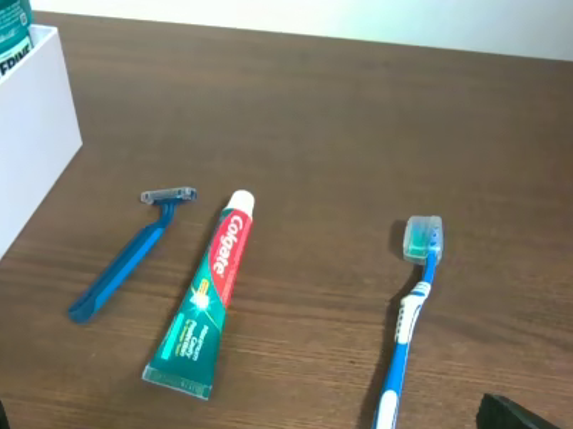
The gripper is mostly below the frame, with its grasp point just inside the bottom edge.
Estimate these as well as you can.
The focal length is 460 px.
Lining my fingers up with the blue toothbrush at (425,227) takes a sideways move of 13 centimetres to the right.
The gap between the jaw tips and the blue razor at (166,198) is about 25 centimetres.
From the viewpoint of this photo, the blue toothbrush at (425,227) is 31 centimetres away.
Horizontally, the toothpaste tube at (181,368) is offset from the gripper to the left.
The fingertips would draw level with the toothpaste tube at (181,368) after a forward move of 12 centimetres.
